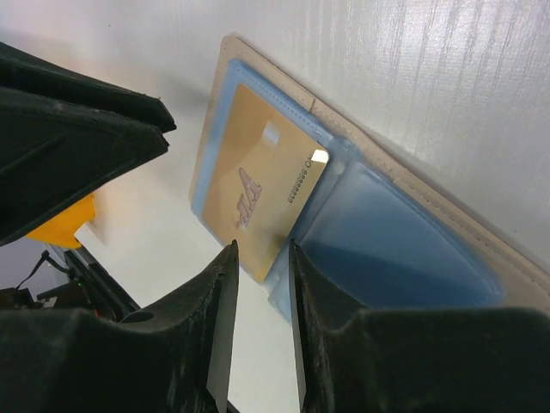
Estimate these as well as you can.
The spot at pixel [409, 101] is at a depth of 10.7 cm.
Depth-wise, of the spot at pixel [389, 292] and the spot at pixel [251, 172], the nearer is the spot at pixel [389, 292].
Of the spot at pixel [535, 276] and the spot at pixel [390, 239], the one nearer the lens is the spot at pixel [535, 276].
In the real scene, the spot at pixel [251, 172] and the spot at pixel [228, 106] are separated by 3.3 cm, point to point.
From where the picture was taken, the spot at pixel [212, 170] is about 18.1 cm away.
A string stretched from the spot at pixel [390, 239] to the spot at pixel [535, 276] would measure 4.3 cm.
In camera coordinates, the spot at pixel [228, 106] has a depth of 15.9 cm.
